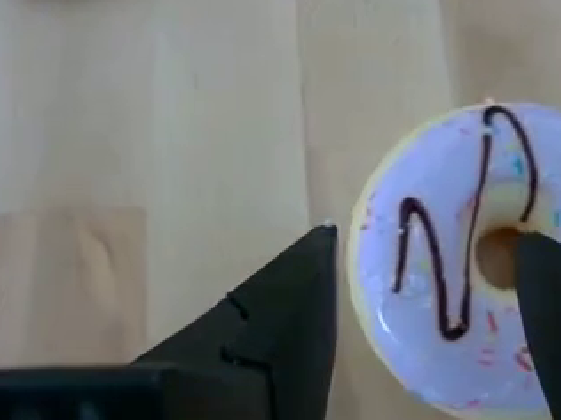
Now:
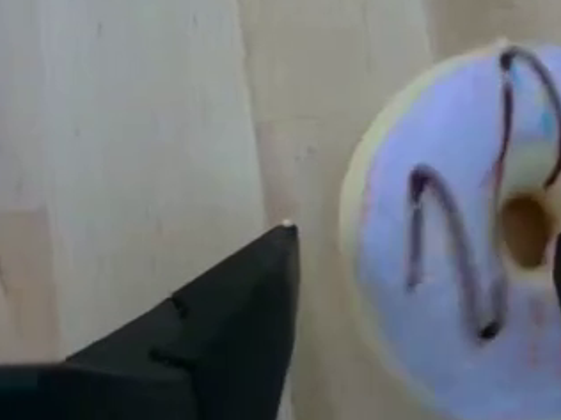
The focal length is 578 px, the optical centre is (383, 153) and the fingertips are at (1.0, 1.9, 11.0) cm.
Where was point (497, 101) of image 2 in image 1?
[477, 148]
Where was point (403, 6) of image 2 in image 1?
[424, 65]
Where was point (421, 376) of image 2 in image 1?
[399, 366]
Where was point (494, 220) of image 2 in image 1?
[468, 245]
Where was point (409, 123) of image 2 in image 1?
[405, 161]
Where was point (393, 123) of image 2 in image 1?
[393, 160]
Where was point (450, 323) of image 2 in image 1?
[425, 324]
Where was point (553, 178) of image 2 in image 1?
[526, 214]
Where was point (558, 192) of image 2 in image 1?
[532, 226]
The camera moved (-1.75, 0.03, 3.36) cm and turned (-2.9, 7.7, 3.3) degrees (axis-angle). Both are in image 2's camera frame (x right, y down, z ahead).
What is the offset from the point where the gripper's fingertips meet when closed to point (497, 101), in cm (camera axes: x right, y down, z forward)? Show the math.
Match in image 1: (477, 148)
Lens distortion: small
Without the rotation = (477, 148) rotated by (2.9, -7.7, -3.3) degrees = (397, 116)
Parallax in x = 397 - 497 = -100 px
Pixels from centre = 397 - 383 = 14 px
Depth = (focal length * move right - pixels from centre * move ahead) / parallax = (578 * (-1.75) - 14 * 3.36) / (-100) = (-1011.5 - 47.04) / (-100) = -1058.54 / (-100) = 10.6 cm
Right of the camera = (x - centre x) * depth / focal length = (497 - 383) * 10.6 / 578 = 2.1 cm
Down from the camera = (y - centre y) * depth / focal length = (101 - 153) * 10.6 / 578 = -1.0 cm
From the fingertips = (right, down, depth) - fingertips = (2.1, -1.0, 10.6) - (1.0, 1.9, 11.0) = (1.1, -2.9, -0.4) cm
Between the fingers? no
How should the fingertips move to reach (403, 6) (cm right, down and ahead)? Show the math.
Match in image 1: (424, 65)
Lens distortion: small
Without the rotation = (424, 65) rotated by (2.9, -7.7, -3.3) degrees = (340, 35)
Parallax in x = 340 - 403 = -63 px
Pixels from centre = 340 - 383 = -43 px
Depth = (focal length * move right - pixels from centre * move ahead) / parallax = (578 * (-1.75) - (-43) * 3.36) / (-63) = (-1011.5 - (-144.48)) / (-63) = -867.02 / (-63) = 13.8 cm
Right of the camera = (x - centre x) * depth / focal length = (403 - 383) * 13.8 / 578 = 0.5 cm
Down from the camera = (y - centre y) * depth / focal length = (6 - 153) * 13.8 / 578 = -3.5 cm
From the fingertips = (right, down, depth) - fingertips = (0.5, -3.5, 13.8) - (1.0, 1.9, 11.0) = (-0.5, -5.4, 2.8) cm
Between the fingers? no
